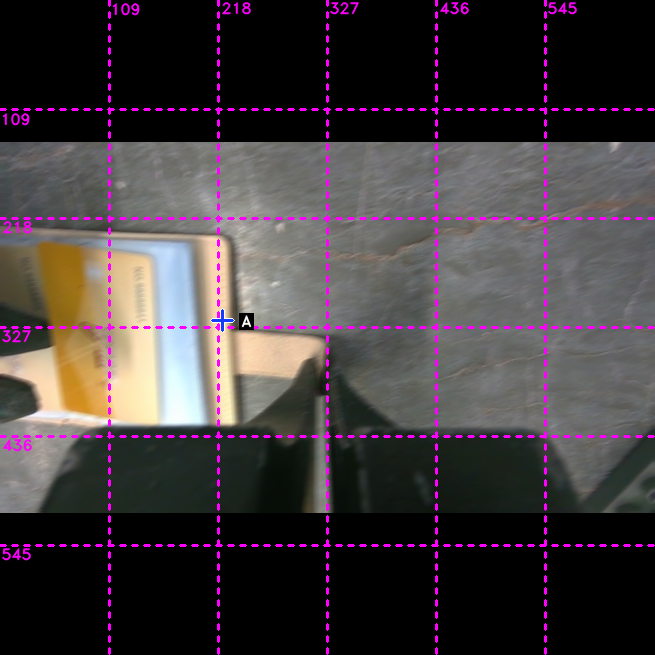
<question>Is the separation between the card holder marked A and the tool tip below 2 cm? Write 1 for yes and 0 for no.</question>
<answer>0</answer>
